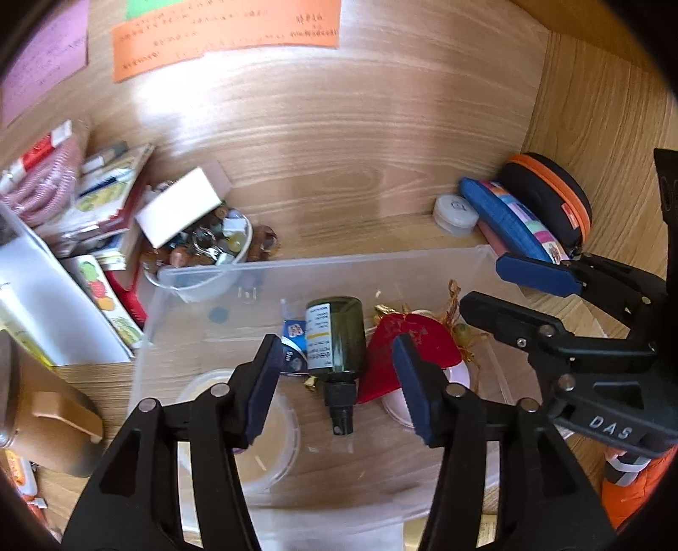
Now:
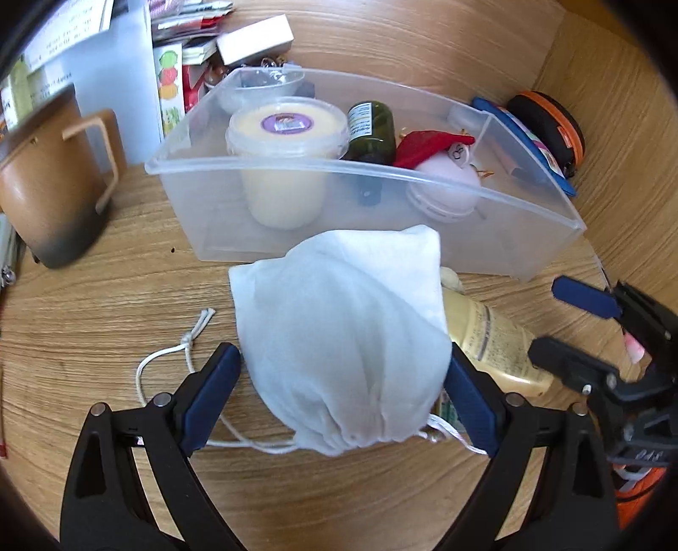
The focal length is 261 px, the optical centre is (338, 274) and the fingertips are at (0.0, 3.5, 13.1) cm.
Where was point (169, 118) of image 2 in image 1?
[120, 326]
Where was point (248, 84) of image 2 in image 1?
[186, 284]
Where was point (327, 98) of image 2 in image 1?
[278, 288]
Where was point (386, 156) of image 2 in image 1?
[356, 363]
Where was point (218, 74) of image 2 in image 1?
[152, 258]
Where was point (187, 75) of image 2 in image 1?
[116, 281]
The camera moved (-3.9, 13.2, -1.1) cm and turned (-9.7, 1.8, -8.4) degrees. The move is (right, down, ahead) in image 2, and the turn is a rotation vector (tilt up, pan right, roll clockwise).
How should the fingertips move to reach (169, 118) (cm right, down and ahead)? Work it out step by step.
In image 1: (120, 326)
Lens distortion: too large to triangulate
Estimated depth ≈ 16.9 cm
Right of the camera ≈ -15.5 cm
Down from the camera ≈ -14.3 cm
From the fingertips = (right, down, depth) - fingertips = (-15.5, -14.3, 16.9) - (0.0, 3.5, 13.1) = (-15.5, -17.8, 3.8) cm
Would the fingertips close on that exact spot? no
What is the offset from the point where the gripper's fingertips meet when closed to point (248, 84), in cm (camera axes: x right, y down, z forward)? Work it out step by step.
In image 1: (186, 284)
Lens distortion: too large to triangulate
Estimated depth ≈ 17.8 cm
Right of the camera ≈ -8.1 cm
Down from the camera ≈ -17.0 cm
From the fingertips = (right, down, depth) - fingertips = (-8.1, -17.0, 17.8) - (0.0, 3.5, 13.1) = (-8.1, -20.5, 4.7) cm
Would the fingertips close on that exact spot? no
